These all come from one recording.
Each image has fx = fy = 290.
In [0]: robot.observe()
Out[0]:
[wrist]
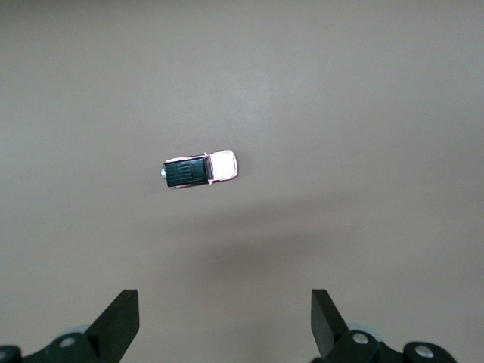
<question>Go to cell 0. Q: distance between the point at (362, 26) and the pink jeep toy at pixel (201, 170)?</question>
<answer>roughly 37.8 centimeters</answer>
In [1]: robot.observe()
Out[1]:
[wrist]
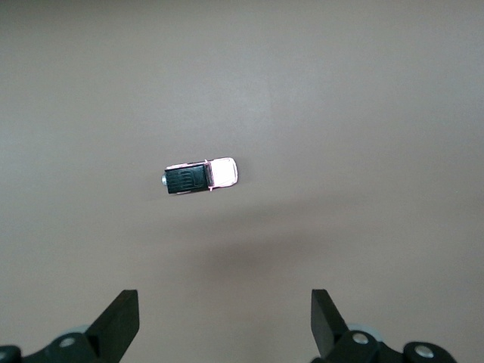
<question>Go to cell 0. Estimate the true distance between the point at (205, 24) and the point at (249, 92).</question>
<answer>roughly 14.0 centimeters</answer>
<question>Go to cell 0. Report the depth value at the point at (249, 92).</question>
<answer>roughly 52.5 centimeters</answer>
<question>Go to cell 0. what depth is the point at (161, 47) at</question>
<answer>roughly 51.7 centimeters</answer>
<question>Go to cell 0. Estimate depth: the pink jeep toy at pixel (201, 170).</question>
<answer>roughly 50.1 centimeters</answer>
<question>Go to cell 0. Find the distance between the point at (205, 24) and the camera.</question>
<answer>roughly 51.1 centimeters</answer>
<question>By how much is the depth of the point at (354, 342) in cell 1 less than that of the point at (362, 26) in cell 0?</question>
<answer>40.6 centimeters</answer>
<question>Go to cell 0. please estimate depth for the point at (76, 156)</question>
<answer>roughly 54.5 centimeters</answer>
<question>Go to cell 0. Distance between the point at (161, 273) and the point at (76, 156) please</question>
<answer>roughly 27.3 centimeters</answer>
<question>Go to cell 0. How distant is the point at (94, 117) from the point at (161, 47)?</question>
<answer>roughly 17.6 centimeters</answer>
